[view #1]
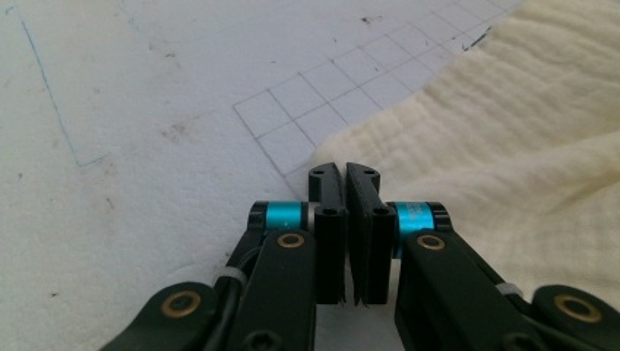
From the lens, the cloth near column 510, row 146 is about 133 millimetres away.
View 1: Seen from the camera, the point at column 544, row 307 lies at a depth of 55 millimetres.
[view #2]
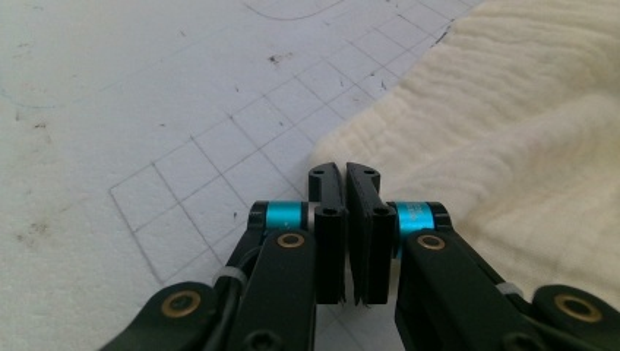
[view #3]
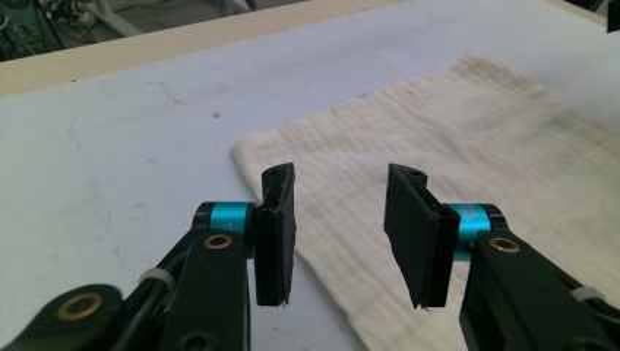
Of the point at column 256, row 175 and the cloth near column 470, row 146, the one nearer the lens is the point at column 256, row 175.
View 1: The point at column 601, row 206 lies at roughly 109 millimetres from the camera.
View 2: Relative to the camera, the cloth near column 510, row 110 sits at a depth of 143 millimetres.
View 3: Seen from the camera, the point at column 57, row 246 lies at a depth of 166 millimetres.
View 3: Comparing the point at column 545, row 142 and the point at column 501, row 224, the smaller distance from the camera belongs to the point at column 501, row 224.
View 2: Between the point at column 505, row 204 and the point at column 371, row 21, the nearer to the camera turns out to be the point at column 505, row 204.
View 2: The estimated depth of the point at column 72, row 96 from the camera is 156 millimetres.
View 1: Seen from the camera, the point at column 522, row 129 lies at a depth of 139 millimetres.
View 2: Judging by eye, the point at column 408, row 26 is 182 millimetres from the camera.
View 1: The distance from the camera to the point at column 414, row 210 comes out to 83 millimetres.
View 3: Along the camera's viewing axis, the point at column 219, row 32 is 325 millimetres out.
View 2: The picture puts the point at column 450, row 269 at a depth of 62 millimetres.
